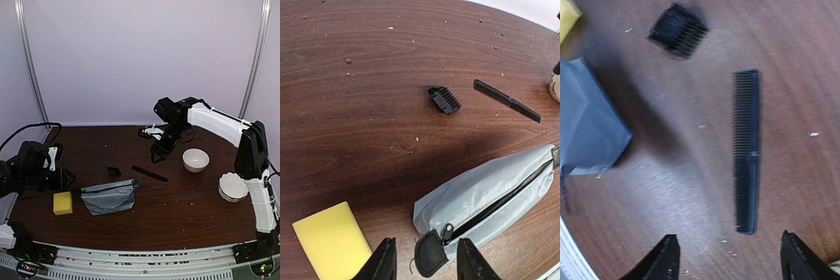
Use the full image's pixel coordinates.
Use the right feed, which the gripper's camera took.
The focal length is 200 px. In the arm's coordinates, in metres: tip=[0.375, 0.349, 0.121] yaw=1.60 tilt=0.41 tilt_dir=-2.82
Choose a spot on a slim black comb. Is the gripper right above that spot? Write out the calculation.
Slim black comb: pixel (746, 151)
Spot straight below the gripper: (742, 190)
Gap right in the image ≈ 0.004 m
Gap up in the image ≈ 0.039 m
Image right, in the arm's axes = (cos(yaw), sin(yaw)) = (cos(1.60), sin(1.60)) = (-0.029, 1.000)
Image up, in the arm's axes = (-sin(yaw), cos(yaw)) = (-1.000, -0.029)
Move = gap right × image right + gap up × image up = 0.004 × (-0.029, 1.000) + 0.039 × (-1.000, -0.029) = (-0.039, 0.003) m
Goal = tip + move = (0.375, 0.349) + (-0.039, 0.003) = (0.336, 0.352) m
Length of the move = √((-0.039)² + 0.003²) = 0.039 m
Lined up (within 0.02 m)? 0.039 ≥ 0.02, so no
